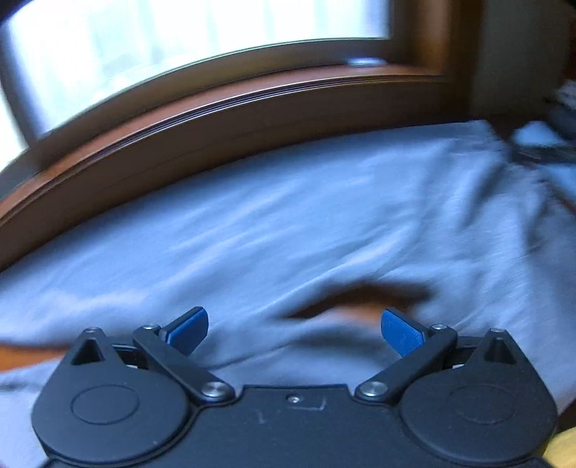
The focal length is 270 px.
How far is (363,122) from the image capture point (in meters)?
0.366

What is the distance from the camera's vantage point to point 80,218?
0.954 feet

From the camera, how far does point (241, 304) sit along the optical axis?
0.195 meters

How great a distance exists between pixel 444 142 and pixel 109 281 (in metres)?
0.424

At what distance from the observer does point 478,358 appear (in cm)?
6.8

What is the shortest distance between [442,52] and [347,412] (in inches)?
20.08

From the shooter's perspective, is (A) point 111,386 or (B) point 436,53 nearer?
(A) point 111,386

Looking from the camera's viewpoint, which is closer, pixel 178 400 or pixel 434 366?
pixel 178 400

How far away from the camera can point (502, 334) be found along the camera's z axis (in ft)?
0.252

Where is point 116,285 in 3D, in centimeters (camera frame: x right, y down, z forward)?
(-17.1, 3.5, 21.2)

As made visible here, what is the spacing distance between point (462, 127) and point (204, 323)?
42.8cm

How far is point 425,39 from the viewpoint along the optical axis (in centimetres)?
32.9

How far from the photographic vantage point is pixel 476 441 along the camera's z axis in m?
0.035

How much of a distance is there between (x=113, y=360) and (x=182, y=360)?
2.4cm

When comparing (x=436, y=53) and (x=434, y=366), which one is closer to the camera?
(x=434, y=366)

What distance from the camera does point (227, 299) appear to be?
0.652 ft

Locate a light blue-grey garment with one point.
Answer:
[288,223]

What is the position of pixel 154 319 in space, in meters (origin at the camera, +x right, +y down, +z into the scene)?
(-0.114, 0.057, 0.189)
